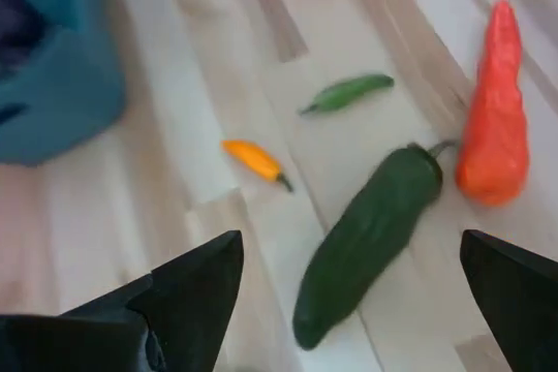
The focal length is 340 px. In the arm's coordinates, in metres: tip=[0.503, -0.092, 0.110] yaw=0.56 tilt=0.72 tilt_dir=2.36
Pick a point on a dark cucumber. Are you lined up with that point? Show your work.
Dark cucumber: at (365, 243)
Where the gripper would land if it went straight down: (368, 273)
Offset right in the picture ≈ -0.001 m
Offset up in the picture ≈ 0.015 m
Picture right, in the arm's axes = (cos(yaw), sin(yaw)) = (cos(0.56), sin(0.56)) = (0.847, 0.531)
Picture up, in the arm's axes = (-sin(yaw), cos(yaw)) = (-0.531, 0.847)
Move = offset right × picture right + offset up × picture up = -0.001 × (0.847, 0.531) + 0.015 × (-0.531, 0.847) = (-0.009, 0.012) m
Target = tip + move = (0.503, -0.092) + (-0.009, 0.012) = (0.494, -0.080) m
Length of the move = √((-0.009)² + 0.012²) = 0.015 m
Lined up (within 0.02 m)? 0.015 < 0.02, so yes
